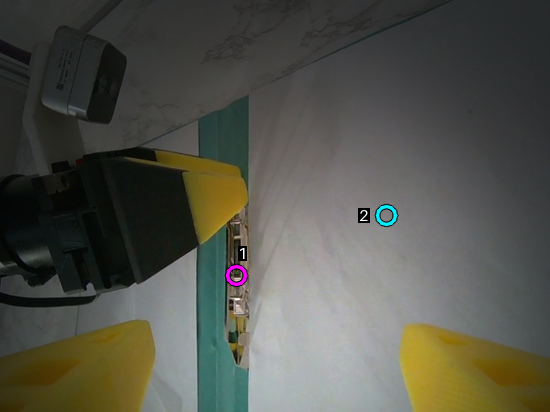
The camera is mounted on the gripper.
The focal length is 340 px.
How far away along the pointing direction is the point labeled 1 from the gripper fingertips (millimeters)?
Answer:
122
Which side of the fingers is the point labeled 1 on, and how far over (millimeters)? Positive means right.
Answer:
-28
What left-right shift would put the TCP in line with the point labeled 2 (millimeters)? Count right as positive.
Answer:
60
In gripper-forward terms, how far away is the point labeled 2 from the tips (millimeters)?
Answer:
97
